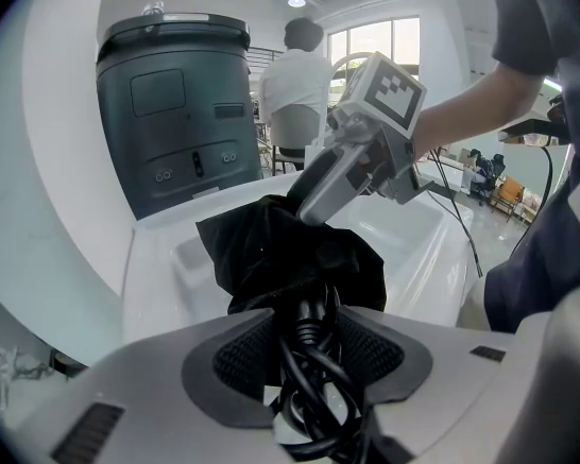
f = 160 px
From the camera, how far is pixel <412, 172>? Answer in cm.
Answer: 15.4
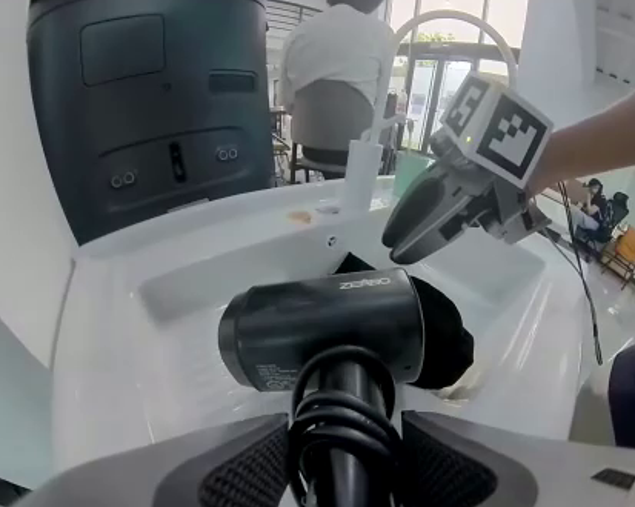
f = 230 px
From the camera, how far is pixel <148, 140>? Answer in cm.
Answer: 41.4
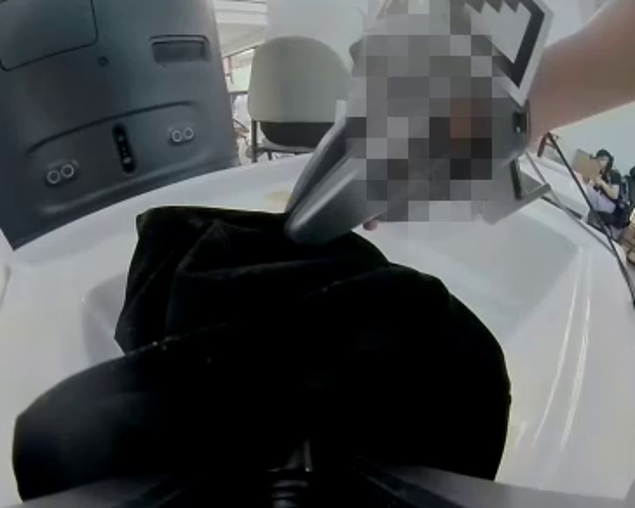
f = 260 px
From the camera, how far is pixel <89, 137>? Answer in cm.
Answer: 35.2
